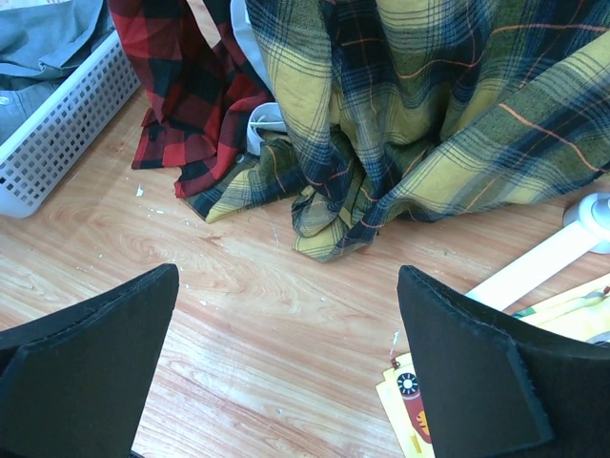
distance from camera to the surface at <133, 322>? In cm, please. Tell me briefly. Seen from the camera, the surface at <133, 322> lies at a depth of 11 cm.
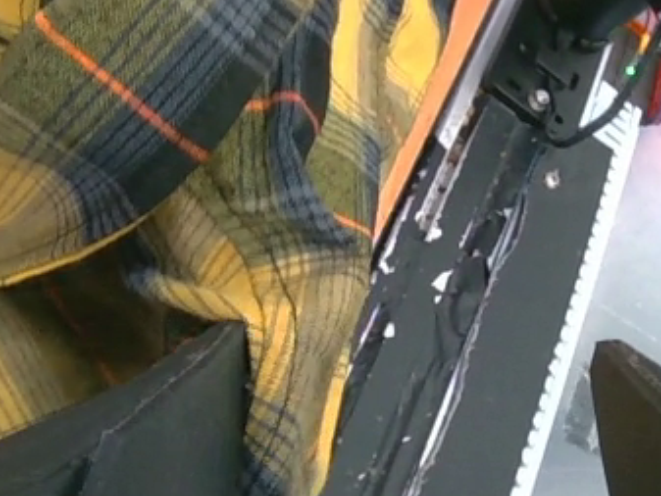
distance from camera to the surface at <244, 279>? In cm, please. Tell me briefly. Seen from the camera, the surface at <244, 279> lies at a depth of 16 cm.
